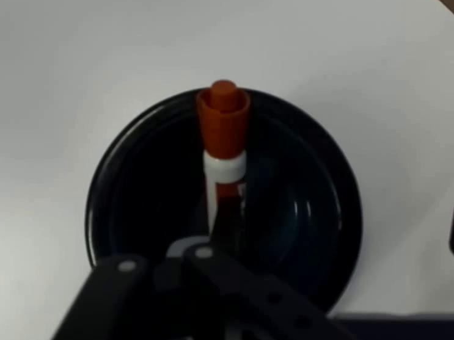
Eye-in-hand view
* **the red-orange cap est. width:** 1.7cm
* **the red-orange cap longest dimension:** 2.9cm
